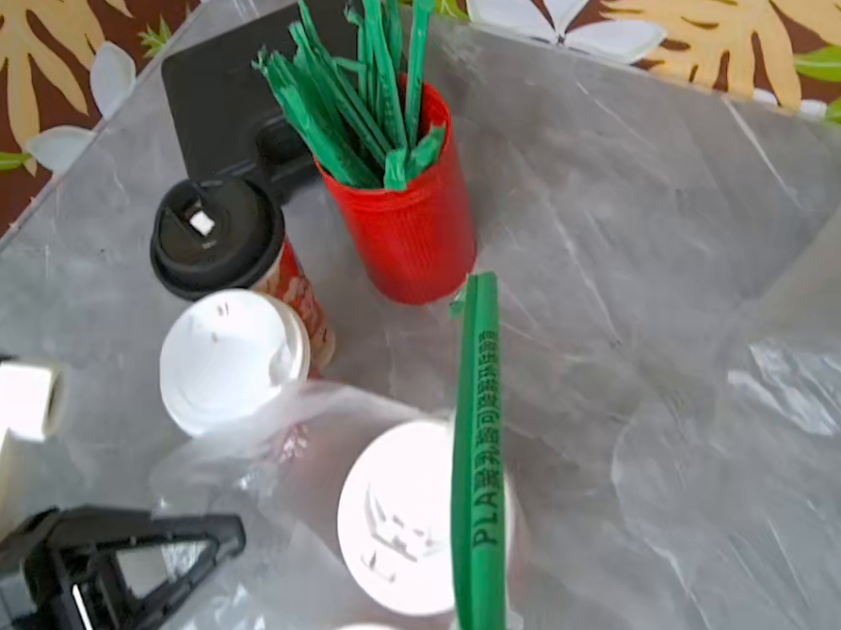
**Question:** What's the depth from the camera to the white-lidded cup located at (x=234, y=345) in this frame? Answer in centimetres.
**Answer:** Roughly 37.1 centimetres.

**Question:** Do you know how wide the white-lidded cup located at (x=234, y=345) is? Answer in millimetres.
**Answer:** Roughly 87 millimetres.

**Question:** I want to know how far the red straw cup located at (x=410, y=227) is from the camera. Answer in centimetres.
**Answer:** Roughly 47.6 centimetres.

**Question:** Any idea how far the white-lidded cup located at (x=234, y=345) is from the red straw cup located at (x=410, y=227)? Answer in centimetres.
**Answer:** Roughly 16.2 centimetres.

